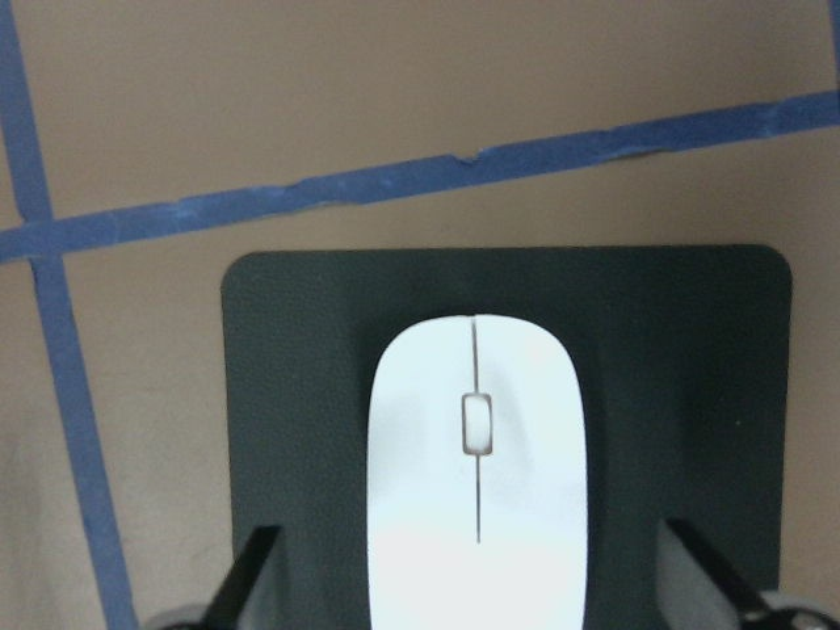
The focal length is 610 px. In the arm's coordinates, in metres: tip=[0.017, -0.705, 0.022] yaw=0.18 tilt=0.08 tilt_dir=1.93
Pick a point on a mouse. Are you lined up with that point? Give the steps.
Mouse: pixel (475, 486)
Spot straight below the gripper: (466, 520)
Gap right in the image ≈ 0.003 m
Gap up in the image ≈ 0.011 m
Image right, in the arm's axes = (cos(yaw), sin(yaw)) = (cos(0.18), sin(0.18)) = (0.984, 0.179)
Image up, in the arm's axes = (-sin(yaw), cos(yaw)) = (-0.179, 0.984)
Move = gap right * image right + gap up * image up = 0.003 * (0.984, 0.179) + 0.011 * (-0.179, 0.984) = (0.001, 0.011) m
Goal = tip + move = (0.017, -0.705) + (0.001, 0.011) = (0.018, -0.694) m
Length of the move = sqrt(0.001^2 + 0.011^2) = 0.011 m
Lined up (within 0.02 m)? 0.011 < 0.02, so yes
